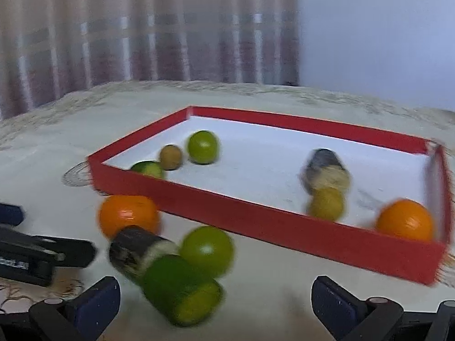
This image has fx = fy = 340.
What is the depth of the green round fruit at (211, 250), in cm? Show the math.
Physical size ≈ 3.3 cm
Opposite edges: (187, 235), (232, 263)
Size in the image = √((232 - 187)² + (263 - 235)²) = 53 px
Distance from the camera = focal length · physical size / size in the image = 340 · 3.3 / 53 = 21.2 cm
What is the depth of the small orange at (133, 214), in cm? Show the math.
Physical size ≈ 4.5 cm
Opposite edges: (97, 219), (158, 211)
Size in the image = √((158 - 97)² + (219 - 211)²) = 62 px
Distance from the camera = focal length · physical size / size in the image = 340 · 4.5 / 62 = 24.7 cm
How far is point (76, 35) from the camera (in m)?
0.900
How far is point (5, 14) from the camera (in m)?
0.699
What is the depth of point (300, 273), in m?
0.217
